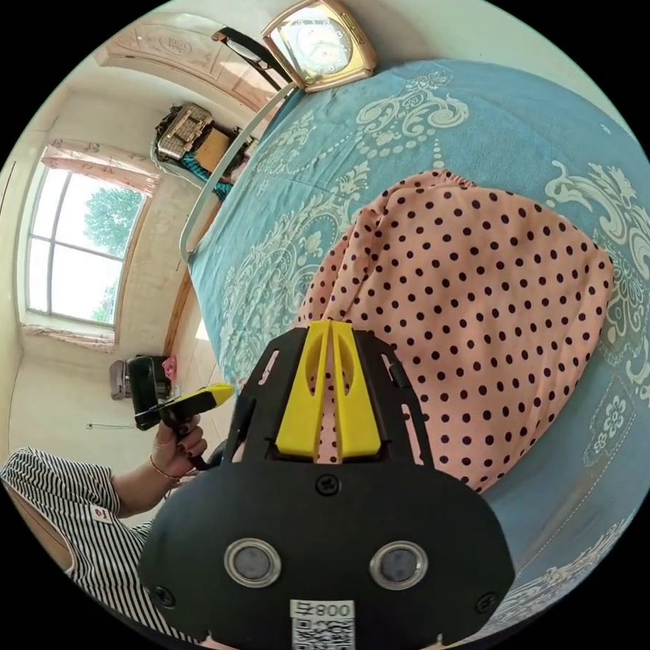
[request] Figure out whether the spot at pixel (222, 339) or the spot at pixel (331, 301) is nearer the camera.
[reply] the spot at pixel (331, 301)
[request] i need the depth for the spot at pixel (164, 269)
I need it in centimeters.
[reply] 294.2 cm
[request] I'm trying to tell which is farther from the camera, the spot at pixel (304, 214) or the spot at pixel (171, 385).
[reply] the spot at pixel (171, 385)
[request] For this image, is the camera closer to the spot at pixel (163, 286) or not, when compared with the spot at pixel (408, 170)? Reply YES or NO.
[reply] NO
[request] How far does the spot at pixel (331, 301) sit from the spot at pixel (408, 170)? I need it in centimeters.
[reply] 26.9 cm
